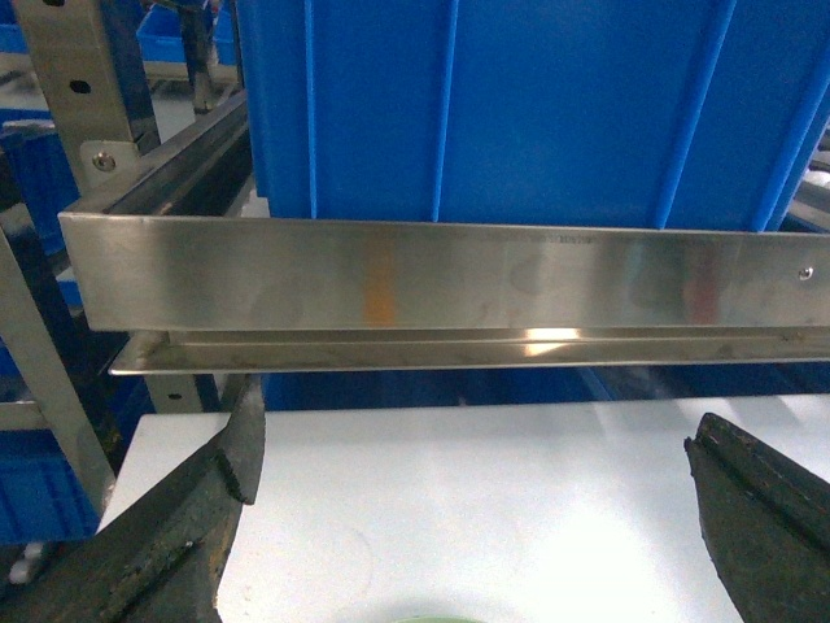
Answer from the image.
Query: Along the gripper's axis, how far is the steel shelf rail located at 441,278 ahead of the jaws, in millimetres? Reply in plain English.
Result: The forward offset of the steel shelf rail located at 441,278 from the gripper's fingertips along the tool axis is 198 mm.
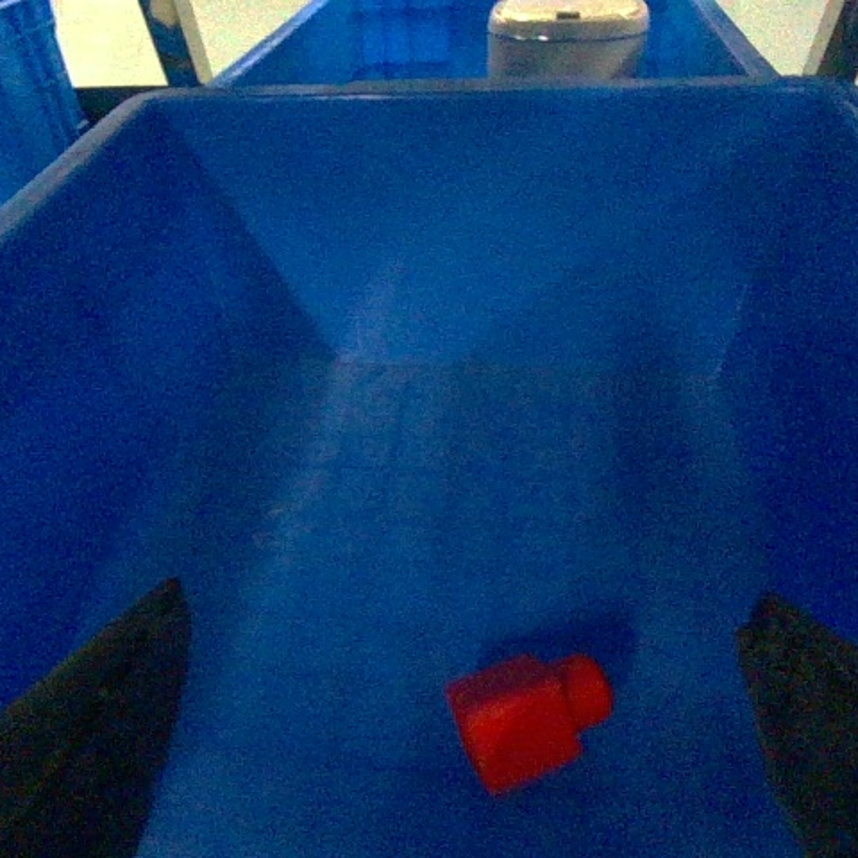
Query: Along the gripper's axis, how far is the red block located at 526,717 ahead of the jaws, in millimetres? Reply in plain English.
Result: The forward offset of the red block located at 526,717 from the gripper's fingertips along the tool axis is 96 mm.
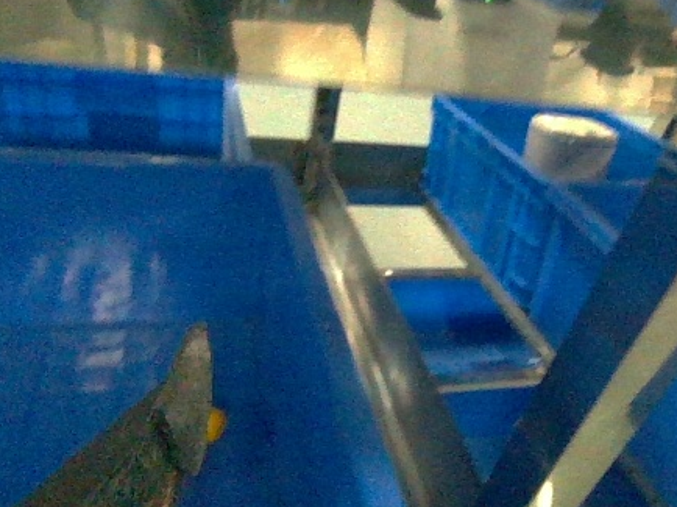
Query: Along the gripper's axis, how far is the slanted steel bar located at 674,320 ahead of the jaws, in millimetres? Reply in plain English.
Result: The forward offset of the slanted steel bar located at 674,320 from the gripper's fingertips along the tool axis is 131 mm.
